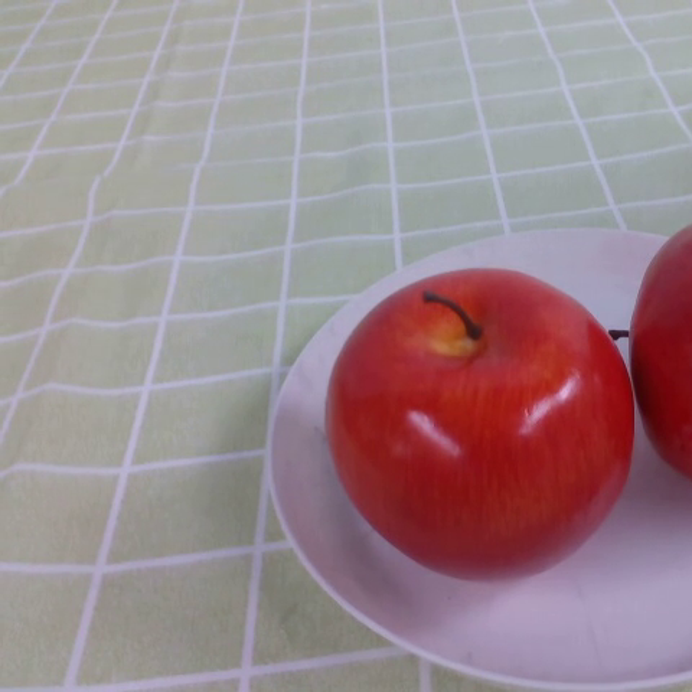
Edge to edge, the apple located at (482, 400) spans 8 cm.
